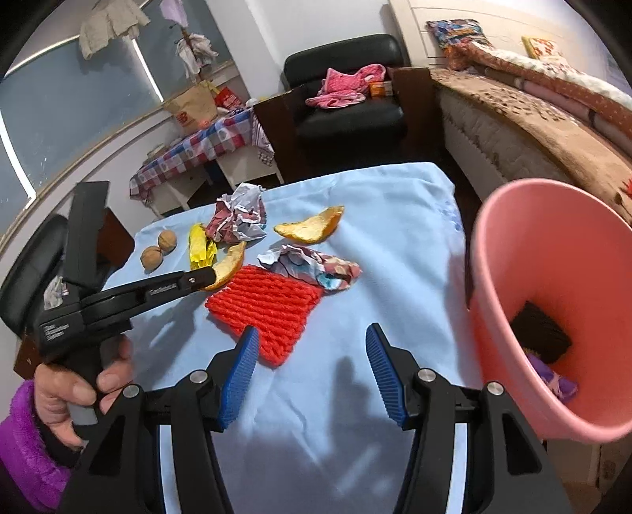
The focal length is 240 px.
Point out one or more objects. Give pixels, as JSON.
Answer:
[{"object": "pink bin", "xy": [525, 253]}]

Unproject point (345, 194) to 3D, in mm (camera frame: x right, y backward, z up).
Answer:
(34, -260, 82)

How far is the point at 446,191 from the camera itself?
22.6 centimetres

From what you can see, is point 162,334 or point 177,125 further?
point 177,125

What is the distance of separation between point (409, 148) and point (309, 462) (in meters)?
1.297

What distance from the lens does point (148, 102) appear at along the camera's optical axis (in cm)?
152.1

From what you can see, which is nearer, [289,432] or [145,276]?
[289,432]

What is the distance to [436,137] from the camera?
984 mm

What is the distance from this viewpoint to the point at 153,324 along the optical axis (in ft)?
0.779

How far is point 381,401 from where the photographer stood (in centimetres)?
12.4

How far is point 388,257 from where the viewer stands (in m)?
0.191

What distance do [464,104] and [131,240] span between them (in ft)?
5.121

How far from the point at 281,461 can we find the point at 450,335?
13.0cm

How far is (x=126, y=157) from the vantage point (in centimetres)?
144.1

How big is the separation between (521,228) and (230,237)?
0.302 m

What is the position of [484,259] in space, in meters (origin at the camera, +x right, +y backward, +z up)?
(0.100, -0.118, 0.005)

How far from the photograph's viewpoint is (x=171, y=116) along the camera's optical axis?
1.805 meters

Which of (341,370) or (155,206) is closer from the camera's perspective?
(341,370)
